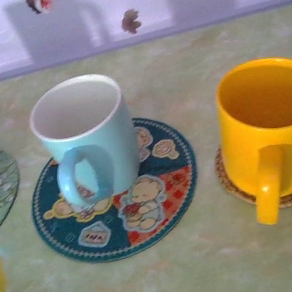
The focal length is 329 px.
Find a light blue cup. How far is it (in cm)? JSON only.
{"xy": [87, 138], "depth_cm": 25.7}
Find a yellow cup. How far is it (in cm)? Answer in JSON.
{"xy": [272, 117], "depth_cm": 29.7}
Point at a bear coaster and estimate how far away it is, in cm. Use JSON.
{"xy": [120, 201], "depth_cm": 33.2}
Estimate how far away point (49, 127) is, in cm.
30.0
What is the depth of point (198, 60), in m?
0.466
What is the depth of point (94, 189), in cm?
31.7
